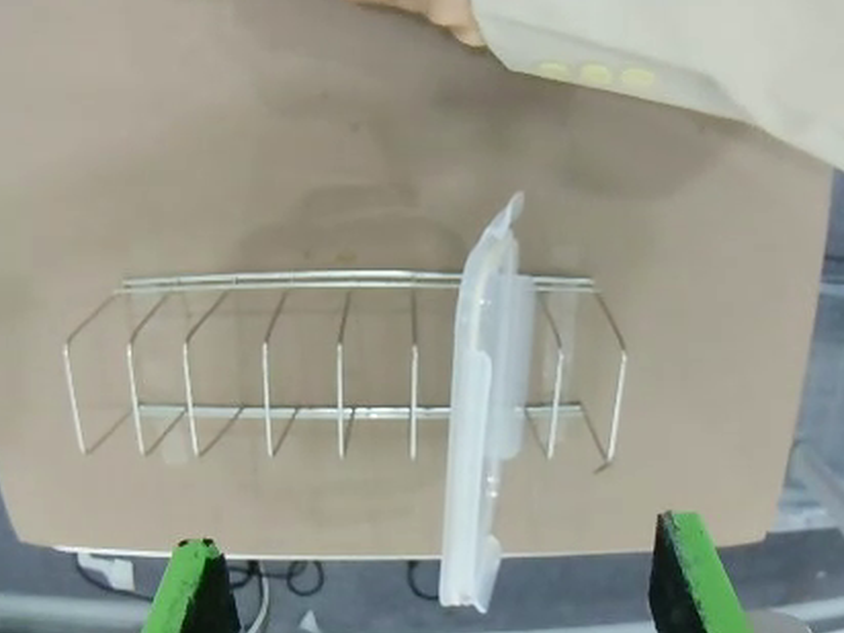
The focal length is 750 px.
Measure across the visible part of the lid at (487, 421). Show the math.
Real span ≈ 19.3 cm
Edges: (476, 606), (500, 214)
Apparent span = √((500 − 476)² + (606 − 214)²) = 393 px
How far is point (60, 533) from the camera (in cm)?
51.4
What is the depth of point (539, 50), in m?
0.298
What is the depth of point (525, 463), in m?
0.504
